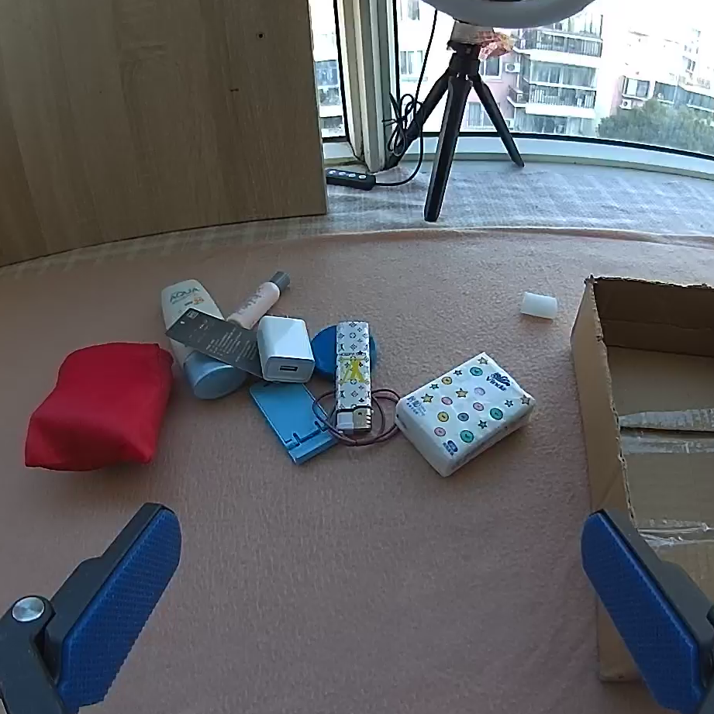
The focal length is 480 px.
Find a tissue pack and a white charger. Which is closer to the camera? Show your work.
Tissue pack: pixel (469, 410), depth ≈ 29.2 cm
White charger: pixel (285, 360), depth ≈ 32.6 cm
Depths: 29.2 < 32.6
Answer: tissue pack
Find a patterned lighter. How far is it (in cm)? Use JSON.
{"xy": [353, 387], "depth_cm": 32.3}
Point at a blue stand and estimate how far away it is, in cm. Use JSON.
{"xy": [291, 425], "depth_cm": 32.0}
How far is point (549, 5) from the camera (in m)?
0.322
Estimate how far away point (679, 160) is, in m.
0.588
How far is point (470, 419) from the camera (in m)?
0.287
